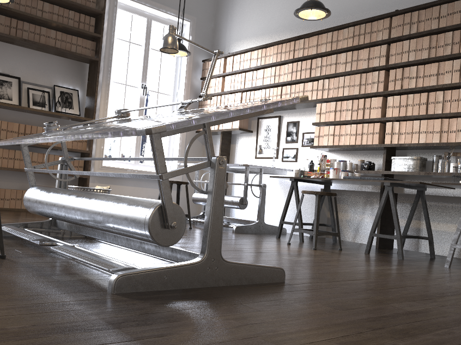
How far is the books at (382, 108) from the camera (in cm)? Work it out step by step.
Edges: (381, 96), (380, 117)
Real span ≈ 22.0 cm
Apparent span = √((381 − 380)² + (117 − 96)²) = 21 px
Focal length ≈ 480 px
Distance = focal length × real span / apparent span = 480 × 22.0 / 21 = 502.9 cm
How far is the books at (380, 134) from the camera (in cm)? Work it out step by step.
Edges: (379, 122), (378, 144)
Real span ≈ 22.3 cm
Apparent span = √((379 − 378)² + (144 − 122)²) = 22 px
Distance = focal length × real span / apparent span = 480 × 22.3 / 22 = 486.5 cm
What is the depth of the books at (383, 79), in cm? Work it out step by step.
Edges: (384, 70), (382, 91)
Real span ≈ 22.0 cm
Apparent span = √((384 − 382)² + (91 − 70)²) = 21 px
Distance = focal length × real span / apparent span = 480 × 22.0 / 21 = 502.9 cm
